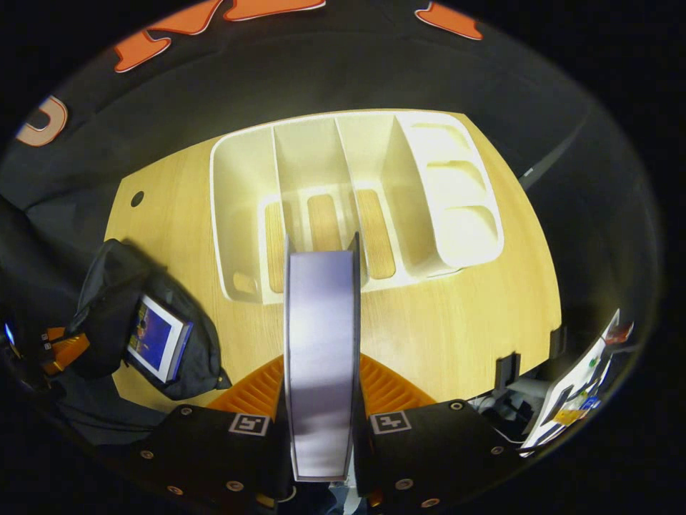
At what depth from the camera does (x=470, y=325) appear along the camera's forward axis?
348 millimetres

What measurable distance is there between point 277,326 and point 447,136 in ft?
1.390

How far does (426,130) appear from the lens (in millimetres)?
256

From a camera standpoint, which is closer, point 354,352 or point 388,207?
point 354,352

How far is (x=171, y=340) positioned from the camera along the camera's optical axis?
305mm

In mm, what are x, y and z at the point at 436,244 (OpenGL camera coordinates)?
(104, 17, -240)

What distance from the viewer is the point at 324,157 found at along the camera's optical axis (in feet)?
1.079

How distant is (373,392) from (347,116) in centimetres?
31.6

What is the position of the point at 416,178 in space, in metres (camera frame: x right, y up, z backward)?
(0.092, 0.110, -0.259)

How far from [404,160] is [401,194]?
6.3 centimetres

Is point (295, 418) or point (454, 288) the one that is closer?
point (295, 418)

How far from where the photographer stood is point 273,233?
39.5cm

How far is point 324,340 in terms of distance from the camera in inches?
3.99

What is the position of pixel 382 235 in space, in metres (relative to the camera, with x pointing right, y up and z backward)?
(0.070, 0.043, -0.396)

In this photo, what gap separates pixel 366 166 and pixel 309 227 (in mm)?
157

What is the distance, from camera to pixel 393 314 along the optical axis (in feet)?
1.178

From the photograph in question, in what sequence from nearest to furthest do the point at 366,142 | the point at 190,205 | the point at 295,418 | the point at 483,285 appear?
the point at 295,418, the point at 366,142, the point at 483,285, the point at 190,205

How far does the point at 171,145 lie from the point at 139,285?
44.8 cm

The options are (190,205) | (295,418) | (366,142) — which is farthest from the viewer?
(190,205)

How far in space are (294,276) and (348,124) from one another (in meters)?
0.262

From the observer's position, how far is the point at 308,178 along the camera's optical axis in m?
0.382

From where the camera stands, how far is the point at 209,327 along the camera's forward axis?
1.146 ft

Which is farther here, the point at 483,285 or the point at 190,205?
the point at 190,205
